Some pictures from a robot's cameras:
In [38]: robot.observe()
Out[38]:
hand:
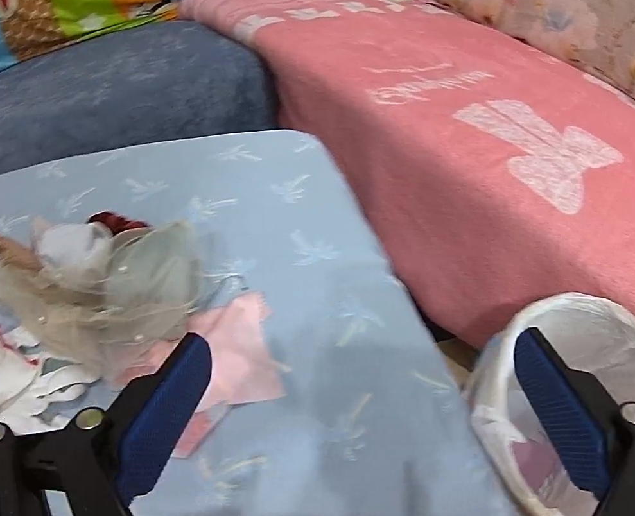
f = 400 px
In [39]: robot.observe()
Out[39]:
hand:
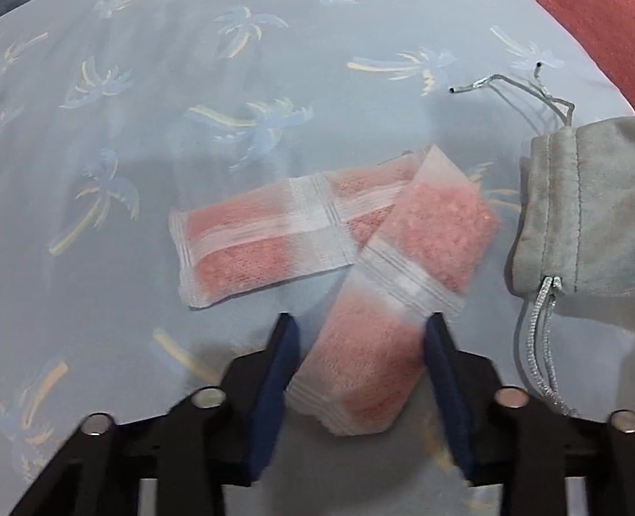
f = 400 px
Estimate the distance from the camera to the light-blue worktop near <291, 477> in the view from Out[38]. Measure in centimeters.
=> The camera is 23.9 centimetres from the light-blue worktop near <291, 477> in the view from Out[38].
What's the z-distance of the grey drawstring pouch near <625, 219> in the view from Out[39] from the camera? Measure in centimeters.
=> About 10.4 centimetres.
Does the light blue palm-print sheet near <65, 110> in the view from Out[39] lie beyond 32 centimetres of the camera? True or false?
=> false
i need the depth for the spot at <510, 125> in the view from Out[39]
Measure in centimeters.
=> Roughly 16.4 centimetres.
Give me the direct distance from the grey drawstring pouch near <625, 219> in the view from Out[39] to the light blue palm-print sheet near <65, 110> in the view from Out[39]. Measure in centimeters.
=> ~26.0 centimetres
